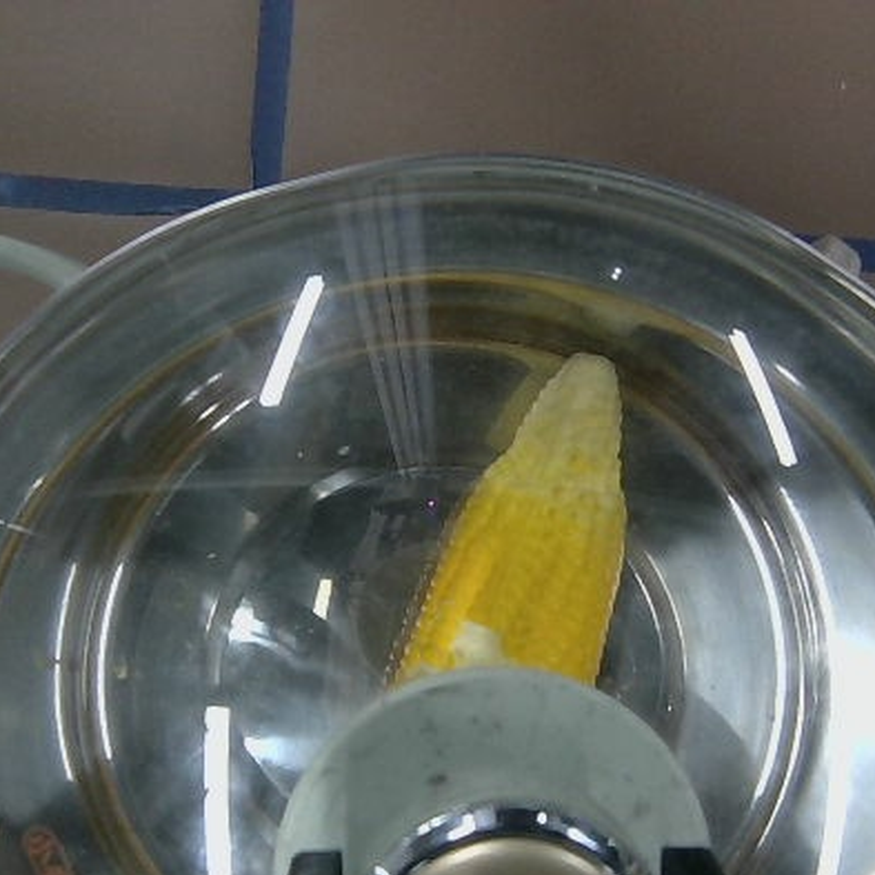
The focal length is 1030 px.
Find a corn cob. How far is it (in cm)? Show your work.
Position in the image: (520, 589)
Edges: (460, 511), (623, 545)
Span in pixels = √((623 − 460)² + (545 − 511)²) = 167 px
True span ≈ 4.0 cm
Distance = focal length × true span / span in pixels = 1030 × 4.0 / 167 = 24.7 cm
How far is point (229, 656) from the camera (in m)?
0.260
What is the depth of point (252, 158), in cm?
31.3
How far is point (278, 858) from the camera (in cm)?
16.2
